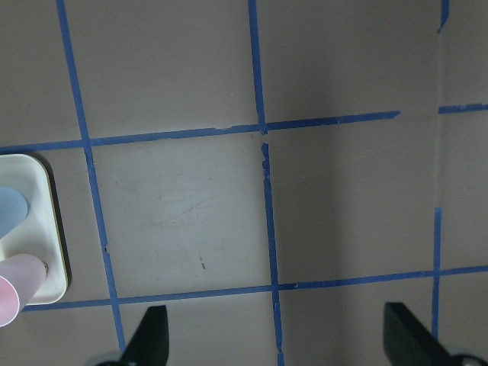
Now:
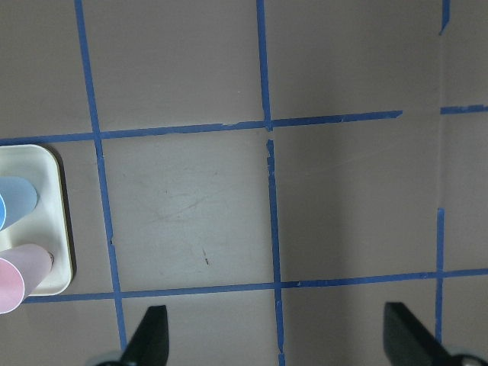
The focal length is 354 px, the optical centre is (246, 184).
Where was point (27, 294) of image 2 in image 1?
[23, 306]
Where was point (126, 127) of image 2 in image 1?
[116, 133]
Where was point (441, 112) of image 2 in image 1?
[439, 111]
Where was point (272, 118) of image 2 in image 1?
[266, 121]
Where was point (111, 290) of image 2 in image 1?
[108, 296]
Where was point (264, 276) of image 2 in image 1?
[262, 279]
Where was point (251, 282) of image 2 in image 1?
[248, 285]
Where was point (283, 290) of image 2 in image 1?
[280, 292]
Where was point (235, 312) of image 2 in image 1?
[234, 315]
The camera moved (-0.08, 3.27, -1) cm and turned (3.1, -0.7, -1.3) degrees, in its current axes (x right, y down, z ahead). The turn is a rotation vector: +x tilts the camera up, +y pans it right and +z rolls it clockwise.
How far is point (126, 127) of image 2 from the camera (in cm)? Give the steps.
Same point in image 1: (116, 133)
Lens distortion: small
With the camera's turn undone = (116, 133) rotated by (-3.1, 0.7, 1.3) degrees = (123, 150)
Parallax in y = 150 − 127 = 23 px
Pixels from centre = 150 − 184 = -34 px
Depth = (focal length × move down − pixels from centre × move ahead) ÷ parallax = (354 × 3.27 − (-34) × (-1)) ÷ 23 = (1157.58 − 34) ÷ 23 = 1123.58 ÷ 23 = 48.9 cm
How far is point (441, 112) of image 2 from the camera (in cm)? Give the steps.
Same point in image 1: (439, 111)
Lens distortion: small
With the camera's turn undone = (439, 111) rotated by (-3.1, 0.7, 1.3) degrees = (444, 135)
Parallax in y = 135 − 112 = 23 px
Pixels from centre = 135 − 184 = -49 px
Depth = (focal length × move down − pixels from centre × move ahead) ÷ parallax = (354 × 3.27 − (-49) × (-1)) ÷ 23 = (1157.58 − 49) ÷ 23 = 1108.58 ÷ 23 = 48.2 cm
